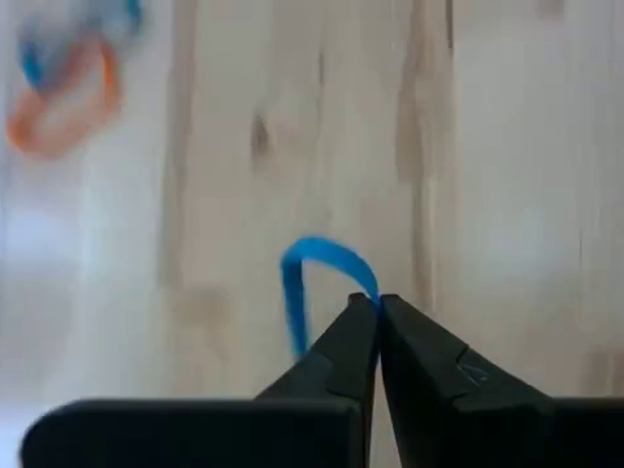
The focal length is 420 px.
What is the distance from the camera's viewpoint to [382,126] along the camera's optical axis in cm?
17.6

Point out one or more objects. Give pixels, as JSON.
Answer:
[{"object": "blue rubber band", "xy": [307, 281]}]

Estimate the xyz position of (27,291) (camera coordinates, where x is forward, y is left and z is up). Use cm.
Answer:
(21.6, 14.0, -2.9)

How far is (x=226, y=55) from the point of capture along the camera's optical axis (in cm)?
20.0

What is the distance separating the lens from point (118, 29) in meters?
0.219

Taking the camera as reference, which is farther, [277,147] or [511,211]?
[277,147]

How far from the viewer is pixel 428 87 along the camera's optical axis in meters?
0.172

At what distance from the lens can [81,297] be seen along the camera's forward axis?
207 millimetres

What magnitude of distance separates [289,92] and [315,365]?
14.8 centimetres

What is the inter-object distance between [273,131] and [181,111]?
4.9cm

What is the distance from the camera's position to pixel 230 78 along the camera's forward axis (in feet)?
0.650

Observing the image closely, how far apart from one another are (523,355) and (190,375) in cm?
13.8

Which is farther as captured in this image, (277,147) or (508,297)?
(277,147)

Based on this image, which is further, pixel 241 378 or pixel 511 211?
pixel 241 378

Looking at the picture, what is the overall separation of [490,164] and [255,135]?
101 mm

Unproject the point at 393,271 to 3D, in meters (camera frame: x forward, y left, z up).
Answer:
(0.168, -0.033, -0.015)

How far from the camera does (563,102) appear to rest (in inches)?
6.17

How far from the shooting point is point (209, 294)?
0.189 meters
